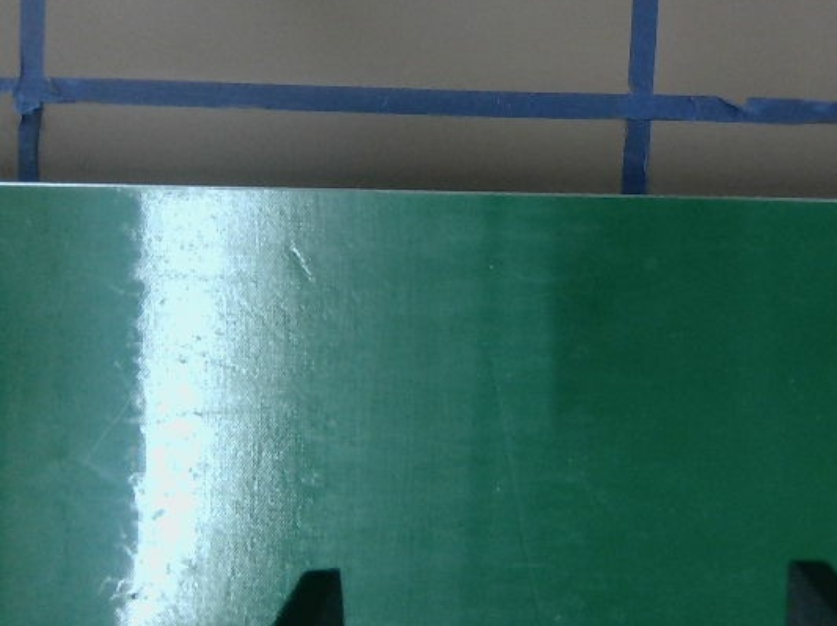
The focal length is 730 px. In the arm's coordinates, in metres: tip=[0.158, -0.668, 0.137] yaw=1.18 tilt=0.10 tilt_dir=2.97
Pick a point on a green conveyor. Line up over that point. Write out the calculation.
Green conveyor: at (562, 422)
Where the gripper would land: (549, 496)
Gap right in the picture ~ 0.004 m
Gap up in the picture ~ 0.023 m
Picture right, in the arm's axes = (cos(yaw), sin(yaw)) = (cos(1.18), sin(1.18)) = (0.381, 0.925)
Picture up, in the arm's axes = (-sin(yaw), cos(yaw)) = (-0.925, 0.381)
Move = gap right * picture right + gap up * picture up = 0.004 * (0.381, 0.925) + 0.023 * (-0.925, 0.381) = (-0.020, 0.012) m
New position = tip + move = (0.158, -0.668) + (-0.020, 0.012) = (0.138, -0.656) m
Distance to move = sqrt((-0.020)**2 + 0.012**2) = 0.023 m
Lined up before moving (within 0.02 m)? 0.023 >= 0.02, so no
